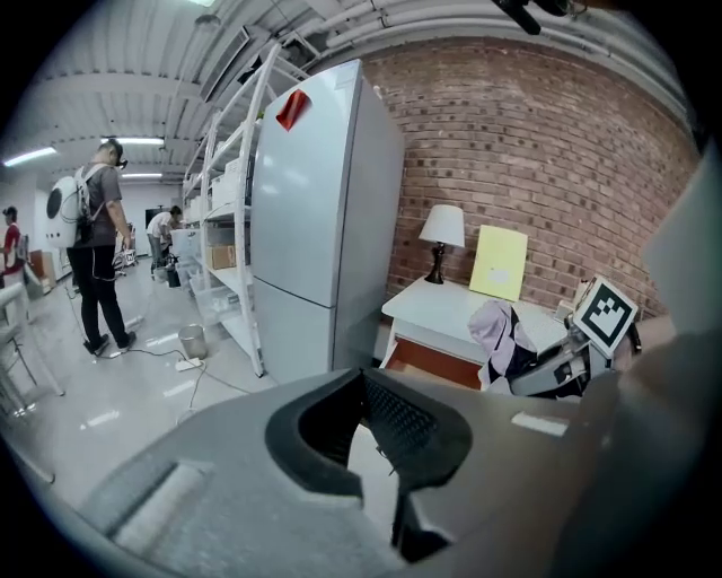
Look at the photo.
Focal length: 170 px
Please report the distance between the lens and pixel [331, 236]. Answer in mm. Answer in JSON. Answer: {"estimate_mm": 459}
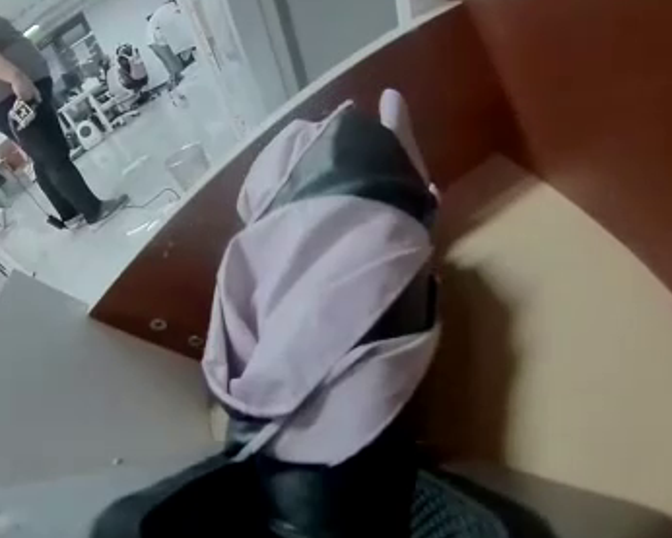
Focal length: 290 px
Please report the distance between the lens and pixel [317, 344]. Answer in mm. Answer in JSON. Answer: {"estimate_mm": 65}
